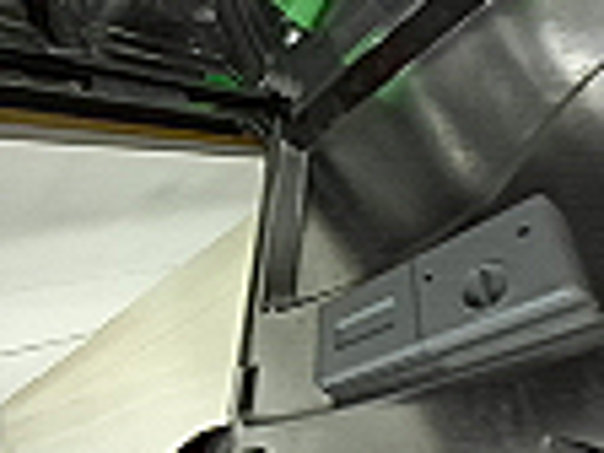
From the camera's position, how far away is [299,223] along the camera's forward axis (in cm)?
53.5

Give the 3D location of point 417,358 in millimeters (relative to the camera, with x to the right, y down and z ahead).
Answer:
(74, 85, 310)

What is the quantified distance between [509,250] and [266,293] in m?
0.265

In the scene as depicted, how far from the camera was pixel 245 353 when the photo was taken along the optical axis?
1.535 feet

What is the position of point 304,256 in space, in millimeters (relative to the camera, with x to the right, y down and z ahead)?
(3, 31, 511)

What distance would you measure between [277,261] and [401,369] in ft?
0.720

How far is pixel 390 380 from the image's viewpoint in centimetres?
32.8

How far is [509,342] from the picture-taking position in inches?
10.78

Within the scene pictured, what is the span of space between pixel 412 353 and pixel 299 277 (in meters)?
0.210

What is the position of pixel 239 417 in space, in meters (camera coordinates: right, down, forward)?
(-0.055, 0.170, 0.431)

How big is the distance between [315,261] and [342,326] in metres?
0.127

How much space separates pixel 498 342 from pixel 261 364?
23.7 centimetres

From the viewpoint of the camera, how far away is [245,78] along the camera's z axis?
676 mm

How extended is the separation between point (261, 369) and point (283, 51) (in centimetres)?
43.7

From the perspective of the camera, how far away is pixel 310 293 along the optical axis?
0.475m

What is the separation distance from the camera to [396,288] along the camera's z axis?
1.132 feet

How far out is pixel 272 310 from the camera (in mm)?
478

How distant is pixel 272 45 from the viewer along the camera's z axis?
67.7cm
